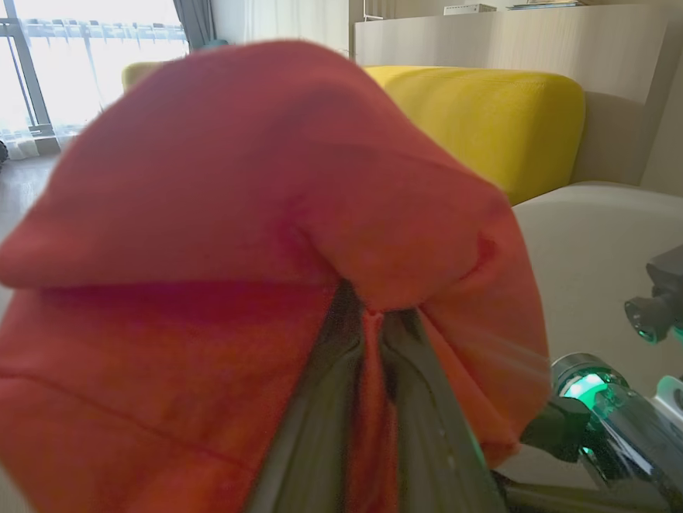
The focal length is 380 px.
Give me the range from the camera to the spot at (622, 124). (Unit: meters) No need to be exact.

Its depth is about 1.12 m.

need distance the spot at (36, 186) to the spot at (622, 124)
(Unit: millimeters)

Straight line: 3006 mm.

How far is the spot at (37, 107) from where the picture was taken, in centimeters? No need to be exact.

312 cm, roughly.

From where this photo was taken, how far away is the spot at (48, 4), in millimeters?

I'd estimate 2946 mm.

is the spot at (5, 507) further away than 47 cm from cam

yes

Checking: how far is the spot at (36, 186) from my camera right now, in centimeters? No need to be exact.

240 cm or so.

